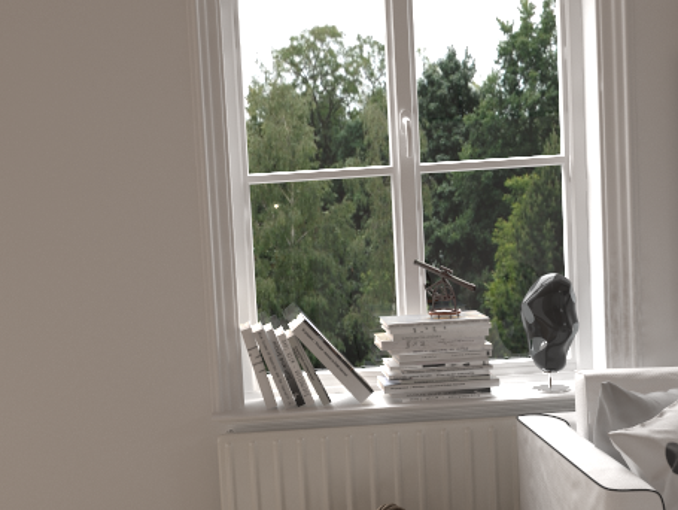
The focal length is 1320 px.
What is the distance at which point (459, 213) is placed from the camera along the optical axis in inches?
158

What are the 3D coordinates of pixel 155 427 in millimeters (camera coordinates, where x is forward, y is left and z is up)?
(3767, 528, -496)

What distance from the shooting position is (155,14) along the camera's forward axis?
369 cm

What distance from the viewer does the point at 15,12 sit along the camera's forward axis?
364cm

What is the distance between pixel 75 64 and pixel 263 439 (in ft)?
3.87

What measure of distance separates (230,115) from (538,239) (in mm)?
999

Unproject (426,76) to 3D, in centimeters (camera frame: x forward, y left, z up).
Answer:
(399, -26, 53)

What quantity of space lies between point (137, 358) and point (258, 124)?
2.58 feet

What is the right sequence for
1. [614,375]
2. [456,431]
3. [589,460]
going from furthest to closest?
[456,431]
[614,375]
[589,460]

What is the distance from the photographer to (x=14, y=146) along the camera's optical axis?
367 centimetres

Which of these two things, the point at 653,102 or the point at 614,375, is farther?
the point at 653,102

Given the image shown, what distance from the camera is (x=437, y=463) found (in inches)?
149

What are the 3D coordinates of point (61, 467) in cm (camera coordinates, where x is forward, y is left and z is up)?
(375, 80, -61)

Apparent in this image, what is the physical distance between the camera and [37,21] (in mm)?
3652

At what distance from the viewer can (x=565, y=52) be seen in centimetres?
401

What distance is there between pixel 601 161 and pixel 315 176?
0.82 meters

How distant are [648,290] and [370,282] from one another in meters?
0.80

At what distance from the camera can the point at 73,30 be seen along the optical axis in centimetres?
366

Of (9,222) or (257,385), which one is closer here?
(9,222)

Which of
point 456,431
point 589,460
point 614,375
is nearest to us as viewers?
point 589,460

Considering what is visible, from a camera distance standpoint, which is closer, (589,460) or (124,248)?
(589,460)

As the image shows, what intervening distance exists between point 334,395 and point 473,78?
103cm

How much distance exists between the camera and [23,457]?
3.73m
